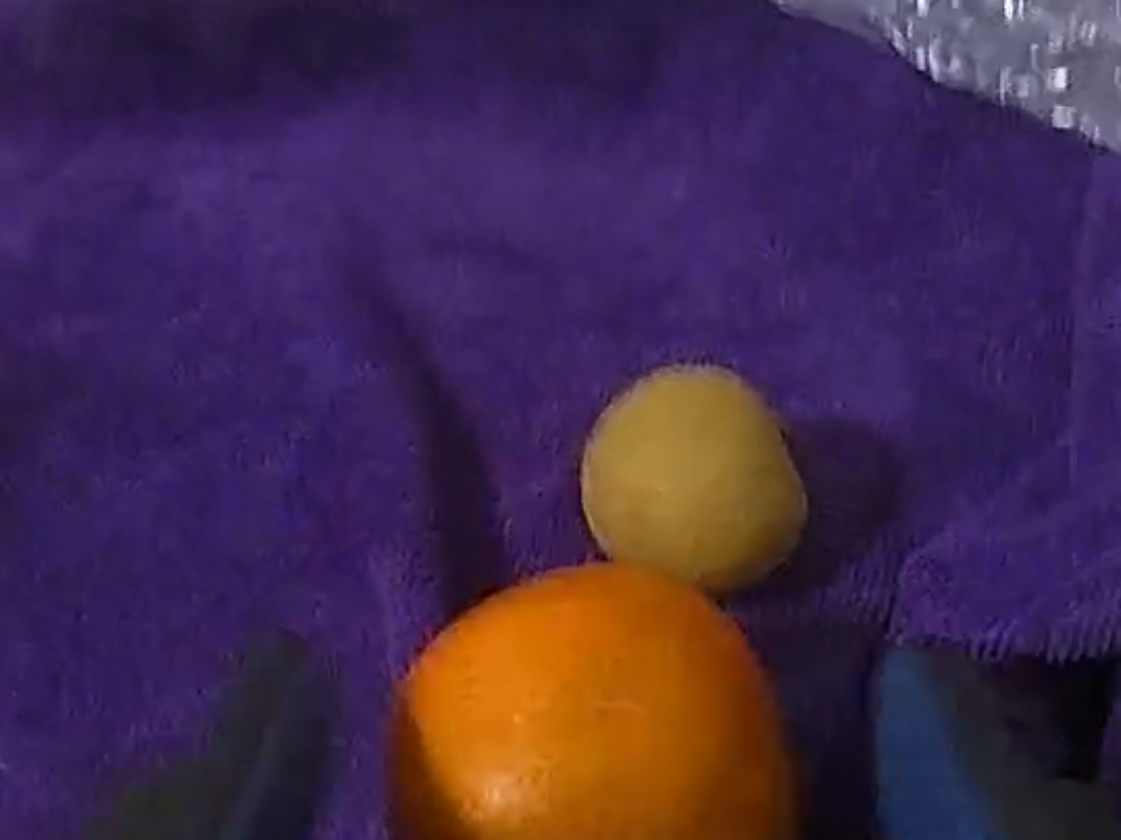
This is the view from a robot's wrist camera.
Prompt: If each half of the frame held a separate inventory, which half's inventory, right or left, would be missing the purple towel located at 248,294?
Response: right

Prompt: If the larger orange located at 596,793 and the small yellow fruit located at 688,482 swapped places, would the larger orange located at 596,793 end up farther from the camera than it is now?
Response: yes

Prompt: Turn the image a quarter turn anticlockwise: which of the small yellow fruit located at 688,482 or the larger orange located at 596,793 is then nearer the left-hand edge?
Response: the small yellow fruit

